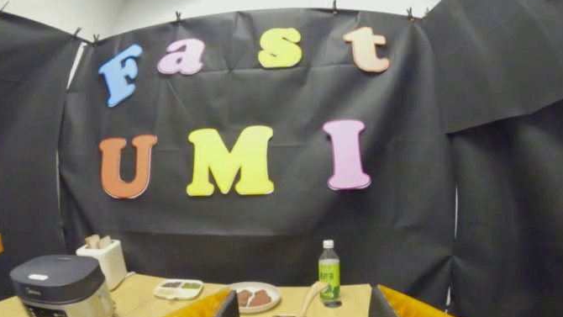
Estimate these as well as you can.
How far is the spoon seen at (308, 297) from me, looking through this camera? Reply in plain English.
The camera is 50.3 cm from the spoon seen at (308, 297).
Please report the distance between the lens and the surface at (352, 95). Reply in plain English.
Maybe 107.3 cm.
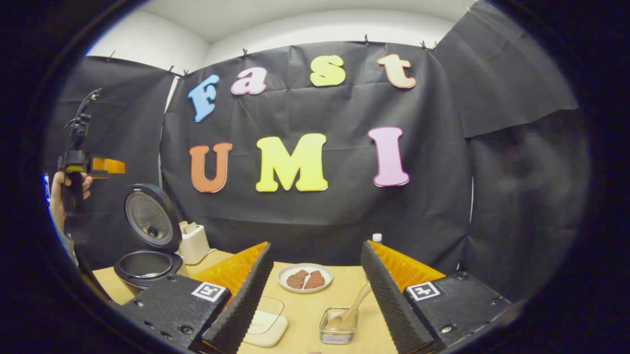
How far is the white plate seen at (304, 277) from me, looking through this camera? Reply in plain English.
The camera is 59.7 cm from the white plate seen at (304, 277).
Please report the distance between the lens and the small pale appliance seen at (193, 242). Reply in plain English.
Maybe 63.7 cm.
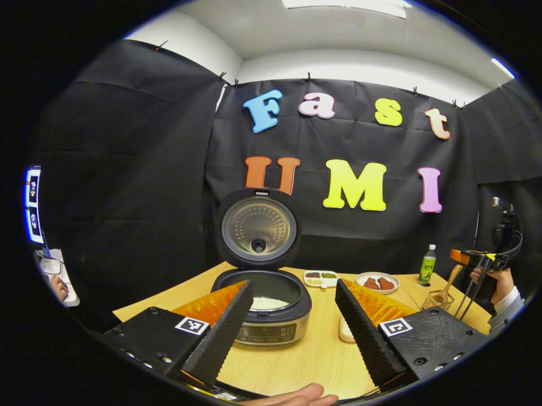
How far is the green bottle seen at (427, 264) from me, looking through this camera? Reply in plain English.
The camera is 50.0 cm from the green bottle seen at (427, 264).
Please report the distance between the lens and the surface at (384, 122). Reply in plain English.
Maybe 80.1 cm.
